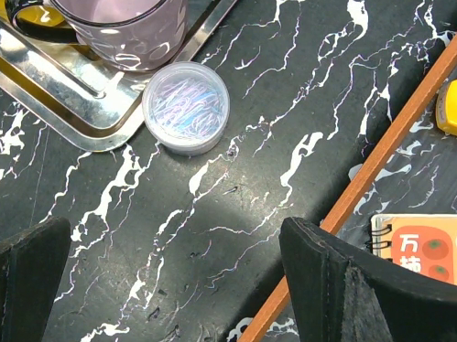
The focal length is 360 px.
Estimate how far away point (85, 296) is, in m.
0.292
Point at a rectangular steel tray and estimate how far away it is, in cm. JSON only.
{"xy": [86, 99], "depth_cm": 30.0}
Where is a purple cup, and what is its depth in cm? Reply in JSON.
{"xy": [123, 7], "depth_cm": 29.2}
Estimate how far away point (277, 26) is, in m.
0.295
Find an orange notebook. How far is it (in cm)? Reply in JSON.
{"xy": [440, 247], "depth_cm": 26.0}
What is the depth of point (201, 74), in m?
0.241
